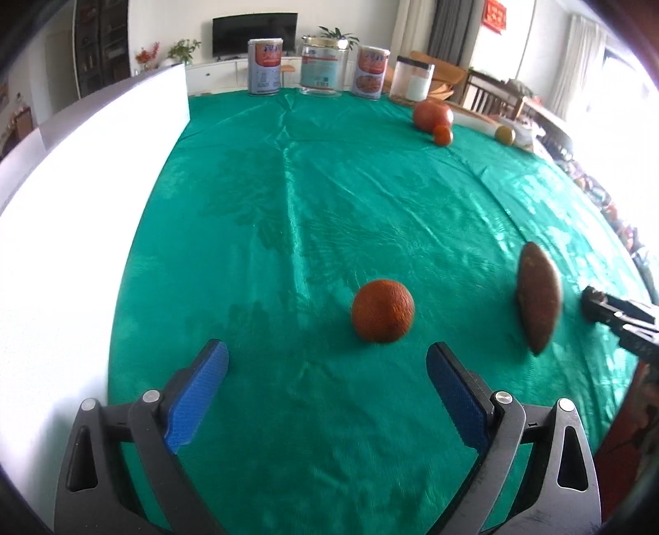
Determine whether the point at 409,137 or the point at 397,387 is closer to the camera.
Answer: The point at 397,387 is closest.
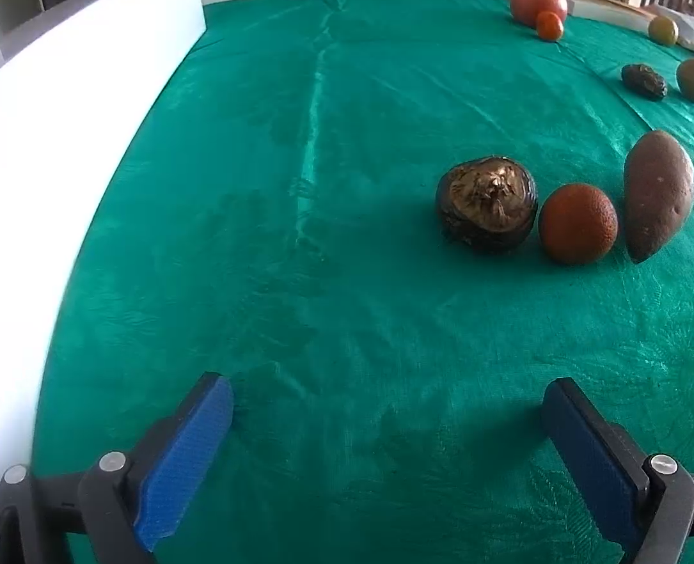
Determine whether the point at 393,477 or the point at 309,182 is closer to the camera.
Answer: The point at 393,477 is closest.
